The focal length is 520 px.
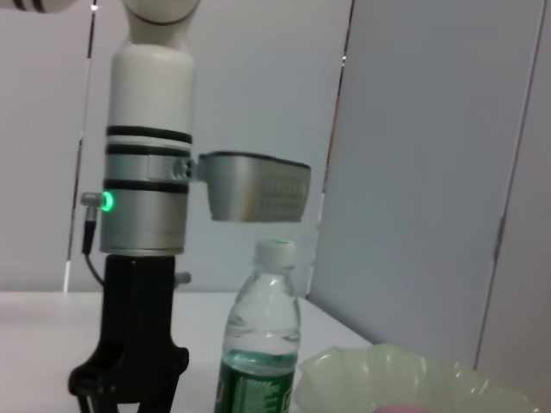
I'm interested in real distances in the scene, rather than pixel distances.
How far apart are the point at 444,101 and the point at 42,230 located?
1.918 ft

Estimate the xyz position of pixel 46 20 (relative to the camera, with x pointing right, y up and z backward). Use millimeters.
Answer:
(-312, 254, -726)

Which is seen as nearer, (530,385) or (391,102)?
(530,385)

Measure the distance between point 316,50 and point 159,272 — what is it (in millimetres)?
631

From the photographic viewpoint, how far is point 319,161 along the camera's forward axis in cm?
92.0

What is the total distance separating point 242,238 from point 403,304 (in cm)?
30.3

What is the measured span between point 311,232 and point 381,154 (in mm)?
221

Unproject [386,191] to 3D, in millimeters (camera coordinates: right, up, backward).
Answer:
(161, 22, -761)

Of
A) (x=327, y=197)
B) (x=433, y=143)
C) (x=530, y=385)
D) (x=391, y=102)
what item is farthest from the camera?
(x=327, y=197)

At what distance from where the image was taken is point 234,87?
0.841m

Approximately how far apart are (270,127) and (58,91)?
12.72 inches

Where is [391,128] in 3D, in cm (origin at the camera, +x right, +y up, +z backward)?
(16.9, 11.3, -76.2)

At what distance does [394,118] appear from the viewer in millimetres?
757

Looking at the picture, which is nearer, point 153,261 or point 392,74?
point 153,261

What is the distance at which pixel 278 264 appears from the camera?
39.8 centimetres

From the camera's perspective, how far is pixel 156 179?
34.4 centimetres

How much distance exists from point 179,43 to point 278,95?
0.512 meters

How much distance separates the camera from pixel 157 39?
1.190 ft

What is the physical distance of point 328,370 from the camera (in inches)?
20.10

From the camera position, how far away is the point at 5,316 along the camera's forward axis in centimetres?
65.5

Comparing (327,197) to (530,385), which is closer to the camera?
(530,385)

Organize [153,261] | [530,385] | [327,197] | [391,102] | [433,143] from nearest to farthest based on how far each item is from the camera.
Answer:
1. [153,261]
2. [530,385]
3. [433,143]
4. [391,102]
5. [327,197]

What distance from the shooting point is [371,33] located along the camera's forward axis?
83.0 centimetres
